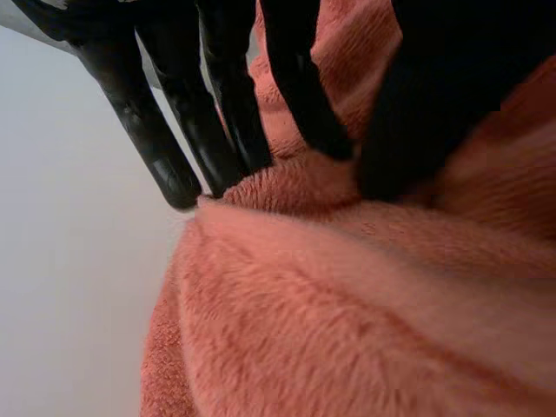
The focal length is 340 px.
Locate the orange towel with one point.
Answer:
[347, 305]

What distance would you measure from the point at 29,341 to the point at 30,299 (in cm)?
3.6

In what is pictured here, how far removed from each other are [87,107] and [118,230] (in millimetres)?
173

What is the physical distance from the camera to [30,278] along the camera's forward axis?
30.5cm

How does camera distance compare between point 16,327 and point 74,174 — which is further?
point 74,174

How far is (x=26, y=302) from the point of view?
29.5 cm

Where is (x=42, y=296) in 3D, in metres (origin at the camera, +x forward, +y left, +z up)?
(0.298, 0.209, -0.075)

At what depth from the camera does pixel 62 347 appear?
0.930ft

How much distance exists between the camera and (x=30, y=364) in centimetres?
27.4

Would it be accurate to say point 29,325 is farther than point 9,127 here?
No

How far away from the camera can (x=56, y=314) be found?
0.294 meters

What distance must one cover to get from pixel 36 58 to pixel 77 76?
50 millimetres

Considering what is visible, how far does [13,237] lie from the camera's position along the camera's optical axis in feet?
1.037

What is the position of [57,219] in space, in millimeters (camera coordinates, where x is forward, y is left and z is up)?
(334, 218, -8)

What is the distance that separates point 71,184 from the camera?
0.352 m

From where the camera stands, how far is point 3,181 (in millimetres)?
338

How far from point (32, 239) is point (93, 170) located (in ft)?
0.297
